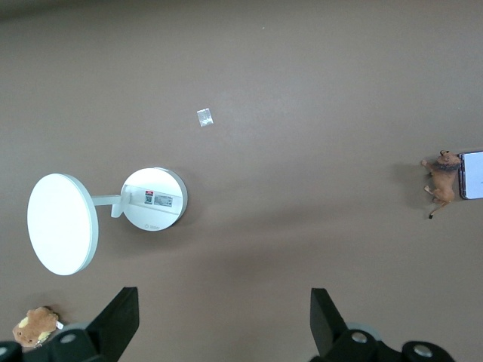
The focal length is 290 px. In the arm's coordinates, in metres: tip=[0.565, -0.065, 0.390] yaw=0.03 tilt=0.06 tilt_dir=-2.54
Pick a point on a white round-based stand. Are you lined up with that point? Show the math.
White round-based stand: pixel (63, 224)
Where the gripper would land: (249, 191)
Gap right in the picture ≈ -0.203 m
Gap up in the picture ≈ 0.002 m
Picture right, in the arm's axes = (cos(yaw), sin(yaw)) = (cos(0.03), sin(0.03)) = (1.000, 0.030)
Picture up, in the arm's axes = (-sin(yaw), cos(yaw)) = (-0.030, 1.000)
Move = gap right * picture right + gap up * picture up = -0.203 * (1.000, 0.030) + 0.002 * (-0.030, 1.000) = (-0.203, -0.004) m
Goal = tip + move = (0.565, -0.065) + (-0.203, -0.004) = (0.362, -0.069) m
Length of the move = sqrt((-0.203)^2 + (-0.004)^2) = 0.203 m
Lined up (within 0.02 m)? 0.203 >= 0.02, so no
